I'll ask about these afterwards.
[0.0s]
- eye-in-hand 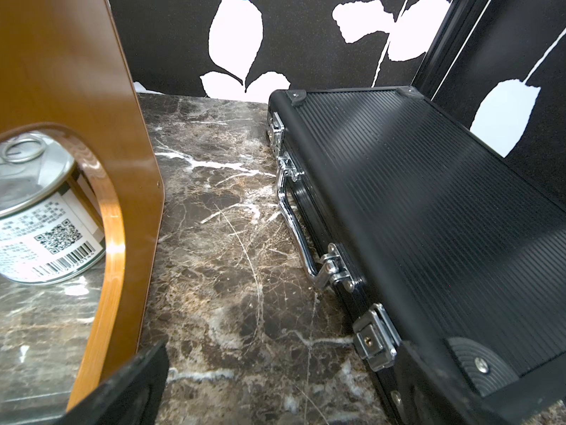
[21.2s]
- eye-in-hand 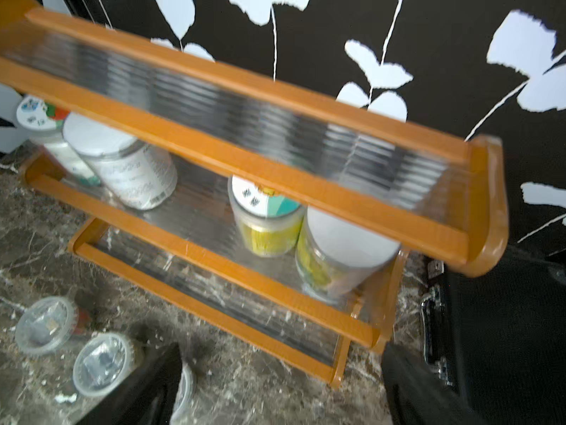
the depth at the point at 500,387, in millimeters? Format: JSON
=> {"result_mm": 318}
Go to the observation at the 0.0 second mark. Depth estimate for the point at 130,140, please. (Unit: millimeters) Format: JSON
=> {"result_mm": 152}
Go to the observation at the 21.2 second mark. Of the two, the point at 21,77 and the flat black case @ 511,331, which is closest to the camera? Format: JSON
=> {"result": "point at 21,77"}
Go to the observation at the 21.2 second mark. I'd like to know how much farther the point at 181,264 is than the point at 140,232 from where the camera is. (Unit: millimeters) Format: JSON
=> {"result_mm": 143}
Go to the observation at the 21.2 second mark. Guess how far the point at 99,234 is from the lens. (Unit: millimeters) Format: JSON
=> {"result_mm": 442}
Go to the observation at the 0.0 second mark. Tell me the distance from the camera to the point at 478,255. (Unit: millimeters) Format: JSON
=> {"result_mm": 161}
